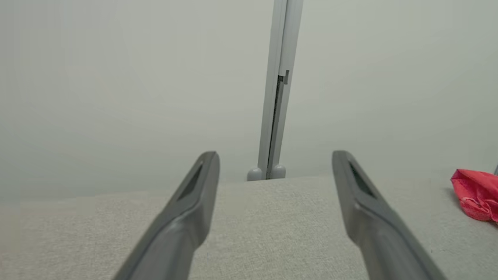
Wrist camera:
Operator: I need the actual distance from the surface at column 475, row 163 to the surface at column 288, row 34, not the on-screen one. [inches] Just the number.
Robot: 35.4
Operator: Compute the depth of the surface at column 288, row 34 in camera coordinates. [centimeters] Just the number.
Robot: 66.1
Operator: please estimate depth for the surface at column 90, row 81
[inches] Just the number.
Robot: 23.5
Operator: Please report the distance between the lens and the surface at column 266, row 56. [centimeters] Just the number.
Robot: 66.2
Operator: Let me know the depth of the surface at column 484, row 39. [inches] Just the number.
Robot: 30.7
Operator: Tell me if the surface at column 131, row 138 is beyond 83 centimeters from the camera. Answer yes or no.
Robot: no
